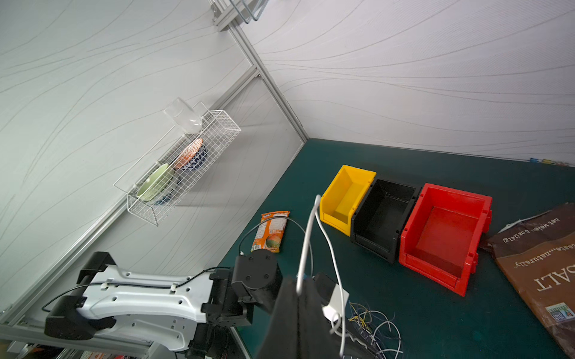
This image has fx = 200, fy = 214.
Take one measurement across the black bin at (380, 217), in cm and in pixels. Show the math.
True size ≈ 18.3 cm
Opposite edges: (369, 250), (393, 182)
Apparent size = sqrt((393 - 369)^2 + (250 - 182)^2) = 72 px
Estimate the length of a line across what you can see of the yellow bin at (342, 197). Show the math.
True size ≈ 18.8 cm
Opposite edges: (331, 225), (356, 167)
Apparent size = sqrt((356 - 331)^2 + (225 - 167)^2) = 63 px
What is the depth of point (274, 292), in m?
0.303
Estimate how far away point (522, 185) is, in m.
0.462
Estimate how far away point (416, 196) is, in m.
0.481
